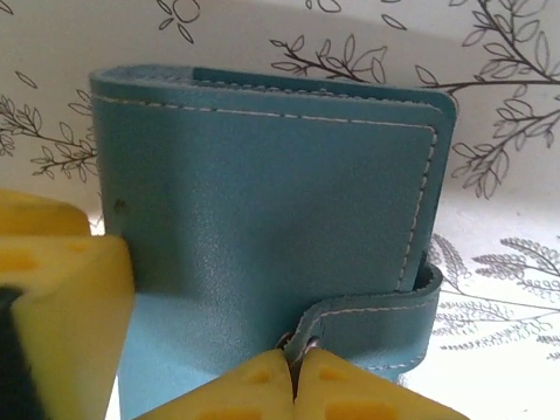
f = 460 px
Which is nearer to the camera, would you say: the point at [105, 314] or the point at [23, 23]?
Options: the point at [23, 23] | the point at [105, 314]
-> the point at [105, 314]
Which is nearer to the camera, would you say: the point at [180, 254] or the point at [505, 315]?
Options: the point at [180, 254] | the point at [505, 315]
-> the point at [180, 254]
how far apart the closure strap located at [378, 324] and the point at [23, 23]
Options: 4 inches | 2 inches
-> 4 inches
